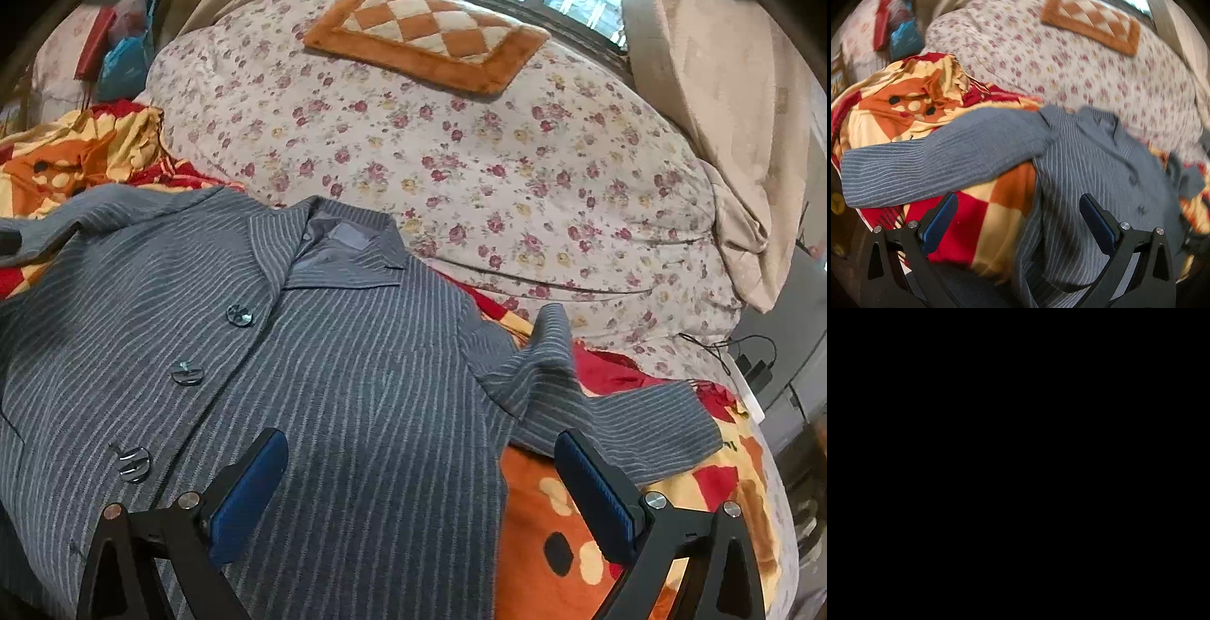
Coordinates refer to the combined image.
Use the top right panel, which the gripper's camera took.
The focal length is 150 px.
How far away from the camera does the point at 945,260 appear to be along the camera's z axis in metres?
0.114

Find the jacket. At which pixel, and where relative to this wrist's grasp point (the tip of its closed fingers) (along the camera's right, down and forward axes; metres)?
(1087,166), offset (0.120, -0.015, 0.103)

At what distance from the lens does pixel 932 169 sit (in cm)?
17.9

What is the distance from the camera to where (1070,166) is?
8.76 inches

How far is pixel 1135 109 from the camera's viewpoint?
1.310 feet

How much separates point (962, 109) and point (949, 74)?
19.7 centimetres

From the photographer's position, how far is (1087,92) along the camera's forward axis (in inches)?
16.56

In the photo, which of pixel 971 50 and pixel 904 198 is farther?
pixel 971 50

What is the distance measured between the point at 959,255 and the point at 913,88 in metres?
0.382

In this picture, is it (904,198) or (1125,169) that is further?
(1125,169)

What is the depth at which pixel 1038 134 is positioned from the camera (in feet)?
0.716

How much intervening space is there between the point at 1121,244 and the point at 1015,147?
170 mm

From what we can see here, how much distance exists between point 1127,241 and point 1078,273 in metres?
0.105

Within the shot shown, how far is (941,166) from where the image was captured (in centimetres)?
18.4

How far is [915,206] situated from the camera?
0.145 metres

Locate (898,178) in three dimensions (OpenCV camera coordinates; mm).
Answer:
(-172, 33, 154)

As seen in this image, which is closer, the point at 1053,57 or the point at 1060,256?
the point at 1060,256

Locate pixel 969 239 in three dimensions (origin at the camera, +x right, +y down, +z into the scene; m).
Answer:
(-0.055, 0.095, 0.136)
